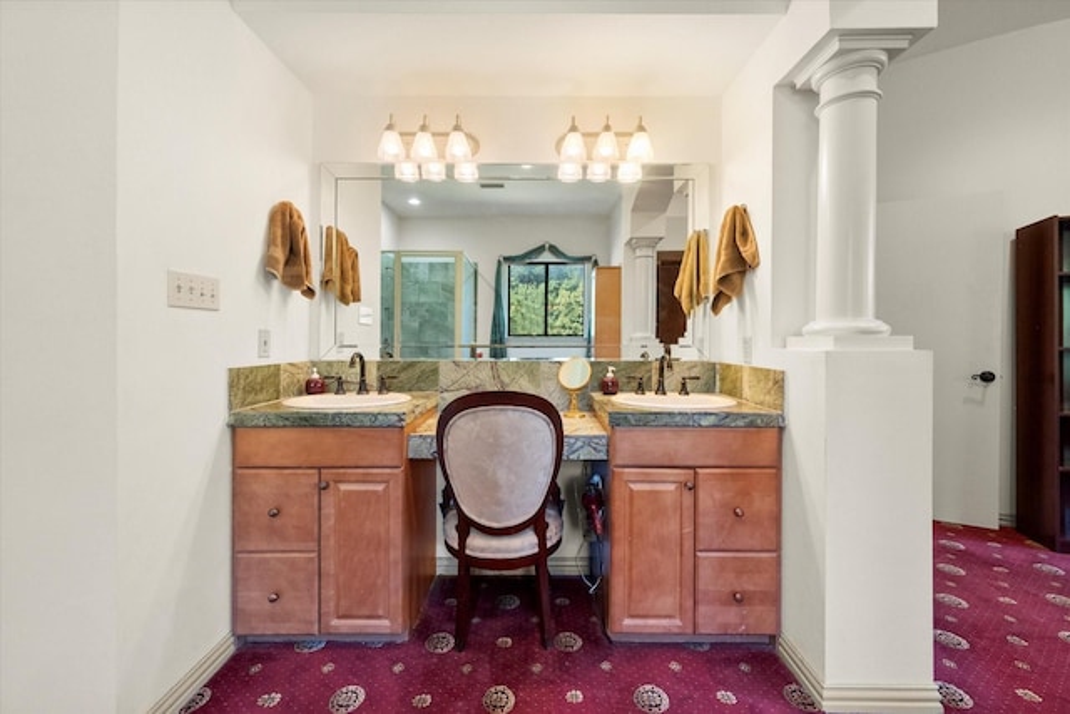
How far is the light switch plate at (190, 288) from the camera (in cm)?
142.2
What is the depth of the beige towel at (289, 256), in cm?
189.4
